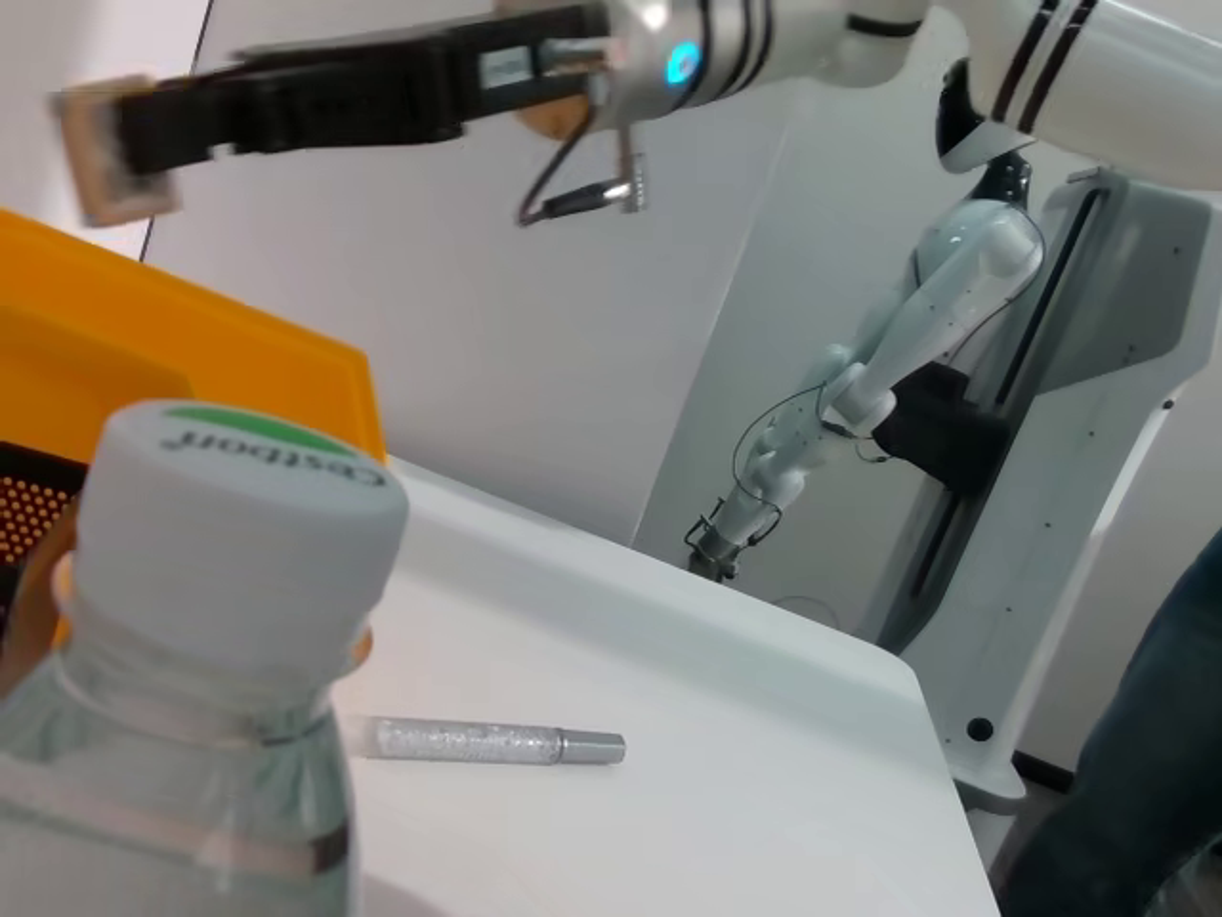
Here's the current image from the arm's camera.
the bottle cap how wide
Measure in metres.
About 0.031 m.
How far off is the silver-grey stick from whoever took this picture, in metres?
About 0.420 m.
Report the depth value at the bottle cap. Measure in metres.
About 0.109 m.
